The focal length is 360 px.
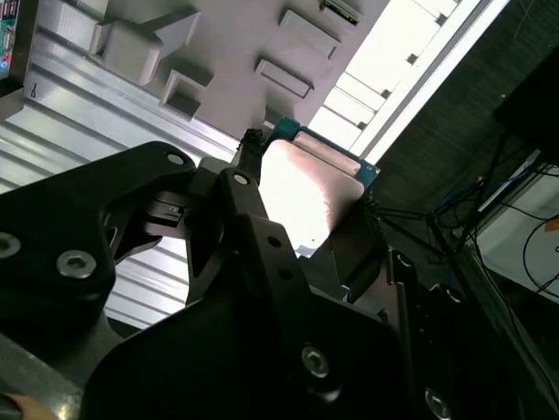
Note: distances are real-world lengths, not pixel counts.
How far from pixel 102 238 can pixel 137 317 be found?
0.561m

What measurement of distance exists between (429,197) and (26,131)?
1.327 m

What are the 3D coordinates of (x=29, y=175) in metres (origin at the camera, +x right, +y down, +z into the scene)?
(-0.303, -0.041, 0.432)

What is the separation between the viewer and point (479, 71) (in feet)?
3.739

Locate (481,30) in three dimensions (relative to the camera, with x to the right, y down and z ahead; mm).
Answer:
(187, -167, 333)

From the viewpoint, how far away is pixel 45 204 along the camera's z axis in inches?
2.79

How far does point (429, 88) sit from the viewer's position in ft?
1.190

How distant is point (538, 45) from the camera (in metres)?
1.090

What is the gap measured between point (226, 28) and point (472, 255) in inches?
43.27

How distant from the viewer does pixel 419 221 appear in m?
1.404

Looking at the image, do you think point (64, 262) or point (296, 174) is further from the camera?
point (296, 174)

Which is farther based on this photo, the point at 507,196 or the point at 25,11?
the point at 507,196

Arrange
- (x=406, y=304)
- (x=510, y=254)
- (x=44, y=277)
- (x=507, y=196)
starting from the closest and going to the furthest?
(x=44, y=277) → (x=406, y=304) → (x=507, y=196) → (x=510, y=254)

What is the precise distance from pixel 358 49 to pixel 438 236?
100.5cm

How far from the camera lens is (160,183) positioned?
9.7cm

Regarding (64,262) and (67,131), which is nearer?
(64,262)

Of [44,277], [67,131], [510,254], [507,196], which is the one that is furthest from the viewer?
[510,254]

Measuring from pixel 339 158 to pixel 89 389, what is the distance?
128 mm

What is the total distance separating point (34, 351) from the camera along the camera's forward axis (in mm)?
58

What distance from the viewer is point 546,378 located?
0.929m

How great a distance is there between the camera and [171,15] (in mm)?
271

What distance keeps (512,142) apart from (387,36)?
1160 millimetres

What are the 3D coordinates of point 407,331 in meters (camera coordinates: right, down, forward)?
(0.030, 0.029, 0.085)
